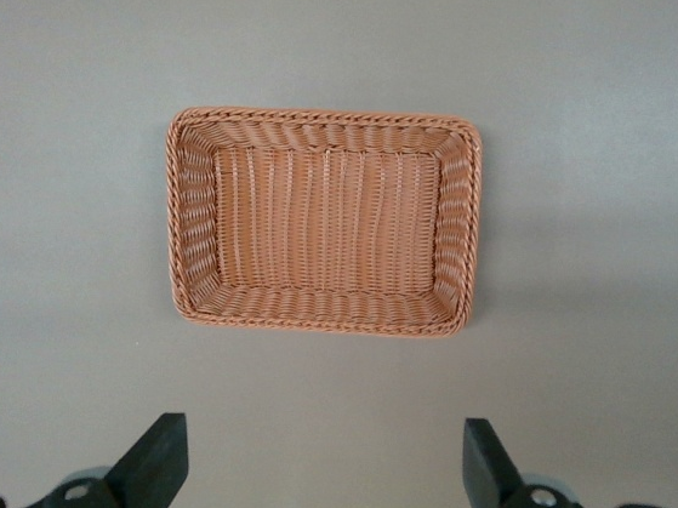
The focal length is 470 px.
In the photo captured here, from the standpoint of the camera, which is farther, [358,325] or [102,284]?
[102,284]

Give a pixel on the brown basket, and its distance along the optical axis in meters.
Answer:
[193, 223], 0.563 meters

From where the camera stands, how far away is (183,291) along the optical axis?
552mm

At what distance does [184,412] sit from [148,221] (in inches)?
10.28

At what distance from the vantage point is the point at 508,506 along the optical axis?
0.330 feet

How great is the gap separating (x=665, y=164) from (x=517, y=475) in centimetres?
57.6

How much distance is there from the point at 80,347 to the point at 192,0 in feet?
1.516

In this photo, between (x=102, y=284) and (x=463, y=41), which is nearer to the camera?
(x=463, y=41)

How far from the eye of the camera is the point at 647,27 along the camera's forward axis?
526 mm

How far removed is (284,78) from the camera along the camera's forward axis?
564mm

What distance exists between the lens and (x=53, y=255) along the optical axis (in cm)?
61.7

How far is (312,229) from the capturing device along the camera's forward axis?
1.923 ft

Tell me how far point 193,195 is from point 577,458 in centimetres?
60.0

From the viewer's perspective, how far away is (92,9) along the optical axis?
0.569 metres

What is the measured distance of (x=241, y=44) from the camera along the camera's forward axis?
0.562 m

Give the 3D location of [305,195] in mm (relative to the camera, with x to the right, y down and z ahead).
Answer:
(-41, -71, 581)

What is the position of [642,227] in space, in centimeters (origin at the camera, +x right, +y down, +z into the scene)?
(37.0, -3.3, 55.7)
